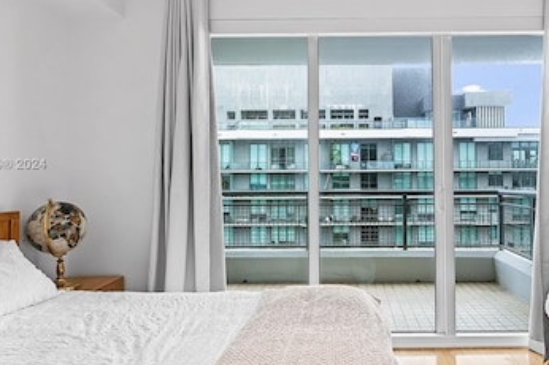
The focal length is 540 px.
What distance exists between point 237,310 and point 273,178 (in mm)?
1599

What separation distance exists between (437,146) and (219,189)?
159cm

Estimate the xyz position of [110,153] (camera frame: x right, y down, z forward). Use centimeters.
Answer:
(-113, -21, 397)

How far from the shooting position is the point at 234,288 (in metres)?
4.10

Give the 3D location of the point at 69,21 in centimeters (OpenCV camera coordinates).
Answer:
(-142, -114, 398)

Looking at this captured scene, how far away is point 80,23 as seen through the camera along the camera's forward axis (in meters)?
3.99

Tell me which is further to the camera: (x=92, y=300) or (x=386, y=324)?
(x=92, y=300)

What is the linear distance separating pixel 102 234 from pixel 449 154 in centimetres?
254

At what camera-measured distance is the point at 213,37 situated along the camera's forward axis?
156 inches

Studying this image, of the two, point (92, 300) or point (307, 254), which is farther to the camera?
point (307, 254)

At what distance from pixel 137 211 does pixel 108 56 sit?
1118mm

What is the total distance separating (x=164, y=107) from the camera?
12.4 ft

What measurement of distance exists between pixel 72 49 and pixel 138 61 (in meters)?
0.49

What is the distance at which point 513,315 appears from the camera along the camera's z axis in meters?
3.83

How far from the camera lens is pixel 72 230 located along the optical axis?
350 cm

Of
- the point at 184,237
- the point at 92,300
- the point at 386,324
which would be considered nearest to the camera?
the point at 386,324

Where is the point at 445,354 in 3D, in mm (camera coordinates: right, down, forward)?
(1190, 1197, 3633)

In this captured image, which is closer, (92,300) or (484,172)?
(92,300)

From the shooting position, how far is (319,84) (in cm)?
394

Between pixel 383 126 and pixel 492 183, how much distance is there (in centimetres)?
92

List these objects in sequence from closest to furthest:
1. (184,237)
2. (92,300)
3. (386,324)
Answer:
(386,324)
(92,300)
(184,237)

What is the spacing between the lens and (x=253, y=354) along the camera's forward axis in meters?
1.86

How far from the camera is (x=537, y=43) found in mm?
3674
